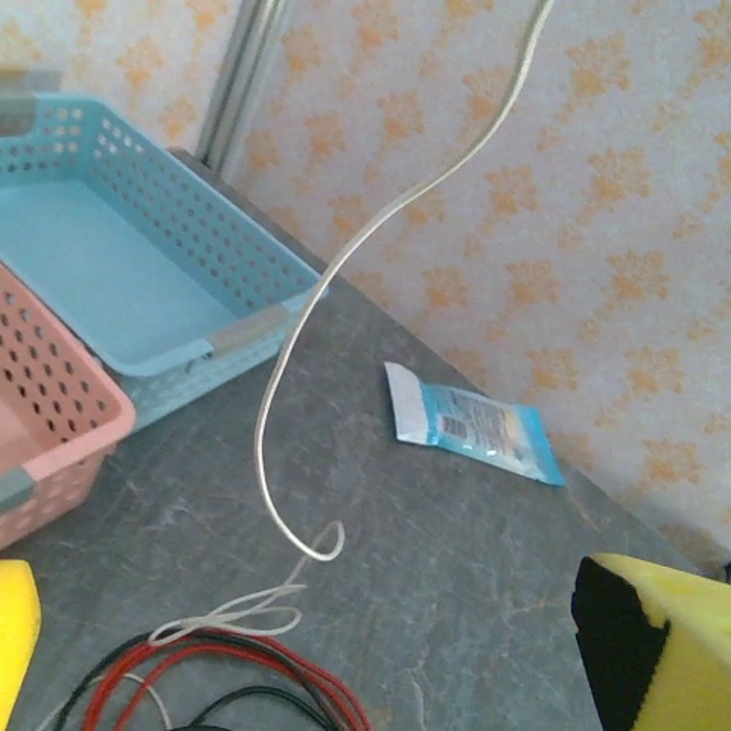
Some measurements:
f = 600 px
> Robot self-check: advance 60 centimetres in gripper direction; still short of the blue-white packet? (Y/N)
N.
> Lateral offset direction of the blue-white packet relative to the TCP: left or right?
Right.
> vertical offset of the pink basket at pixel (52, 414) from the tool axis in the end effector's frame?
Down: 10.2 centimetres.
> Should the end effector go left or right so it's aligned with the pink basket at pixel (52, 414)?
Left.
